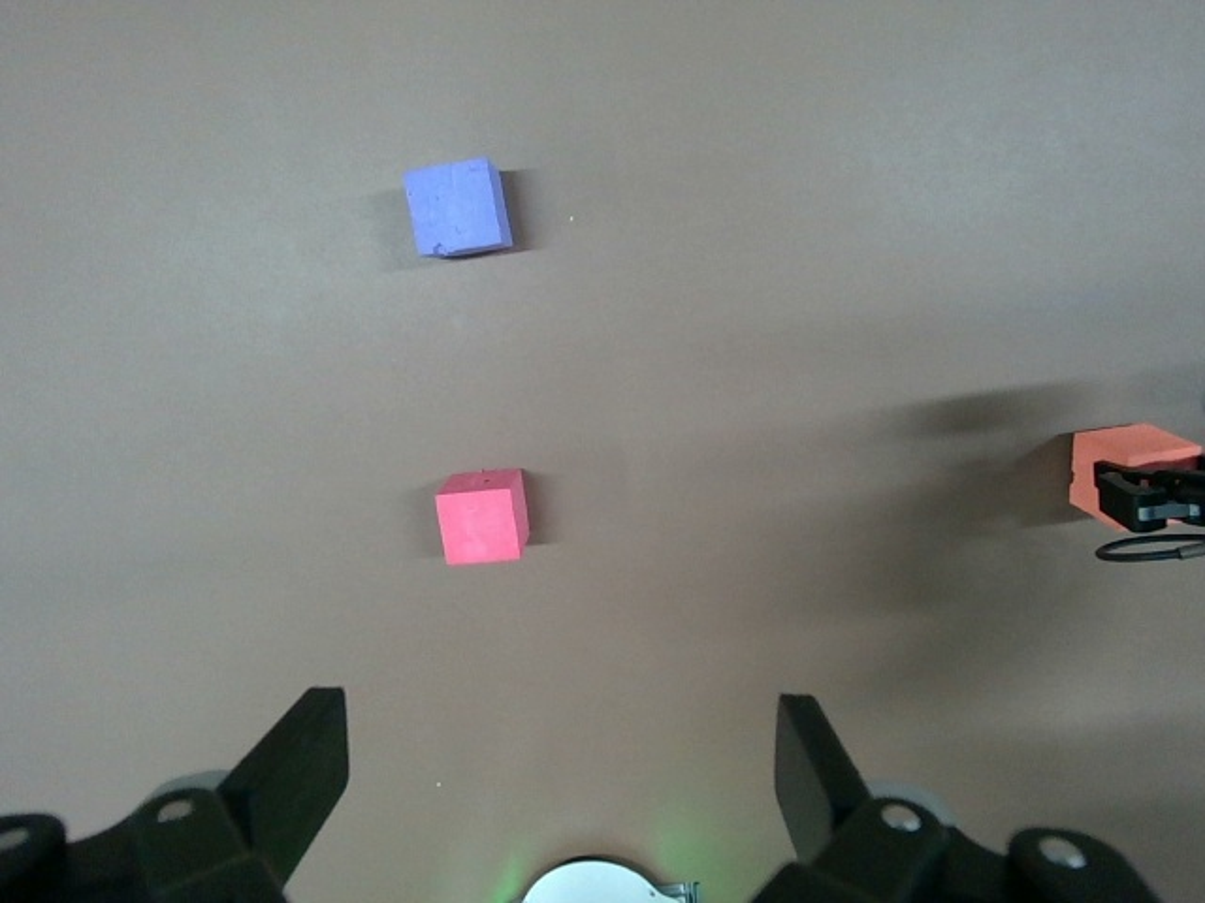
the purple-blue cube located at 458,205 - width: 2.6 in
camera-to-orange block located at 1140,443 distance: 21.6 in
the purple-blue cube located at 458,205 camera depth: 20.1 in
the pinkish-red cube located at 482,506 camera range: 22.3 in
